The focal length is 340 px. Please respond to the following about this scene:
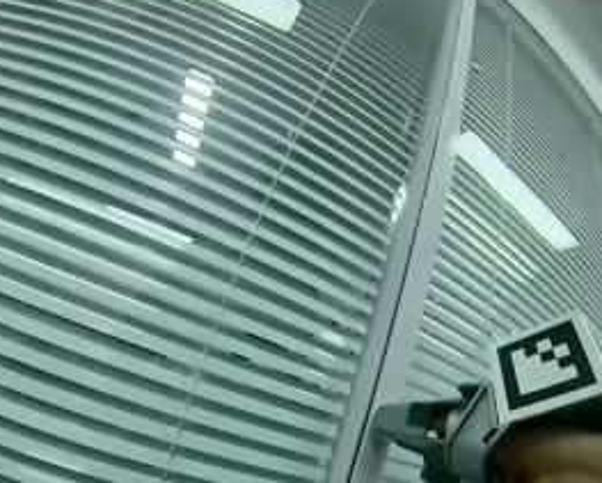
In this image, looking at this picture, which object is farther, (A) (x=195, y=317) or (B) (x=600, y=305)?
(B) (x=600, y=305)

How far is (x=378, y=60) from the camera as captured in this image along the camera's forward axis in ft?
1.752

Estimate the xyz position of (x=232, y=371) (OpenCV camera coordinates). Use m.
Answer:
(-0.064, 0.113, 0.293)

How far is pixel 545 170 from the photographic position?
26.15 inches

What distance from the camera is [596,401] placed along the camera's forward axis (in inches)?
4.96

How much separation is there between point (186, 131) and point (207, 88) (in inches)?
2.56

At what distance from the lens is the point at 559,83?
0.915 m

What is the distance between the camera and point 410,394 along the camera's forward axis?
1.156ft

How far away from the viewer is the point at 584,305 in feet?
1.902

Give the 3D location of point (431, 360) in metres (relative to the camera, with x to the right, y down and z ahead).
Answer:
(0.158, 0.136, 0.380)

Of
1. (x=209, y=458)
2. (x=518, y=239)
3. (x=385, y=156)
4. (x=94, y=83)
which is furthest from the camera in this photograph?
(x=518, y=239)

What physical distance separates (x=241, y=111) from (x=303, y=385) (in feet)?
1.002

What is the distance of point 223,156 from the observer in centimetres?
37.1

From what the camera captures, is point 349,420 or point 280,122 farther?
point 280,122

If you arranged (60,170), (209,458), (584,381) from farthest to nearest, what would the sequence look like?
(60,170), (209,458), (584,381)

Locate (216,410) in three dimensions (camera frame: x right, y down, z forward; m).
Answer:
(-0.078, 0.143, 0.274)

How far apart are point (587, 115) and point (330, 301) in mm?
1158

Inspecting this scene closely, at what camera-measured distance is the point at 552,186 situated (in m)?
0.656

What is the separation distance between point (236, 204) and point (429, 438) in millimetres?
277

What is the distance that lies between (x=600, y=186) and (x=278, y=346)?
101.5cm

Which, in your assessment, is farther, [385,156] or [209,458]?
[385,156]

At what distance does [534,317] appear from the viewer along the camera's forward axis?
19.31 inches

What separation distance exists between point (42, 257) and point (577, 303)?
829 millimetres
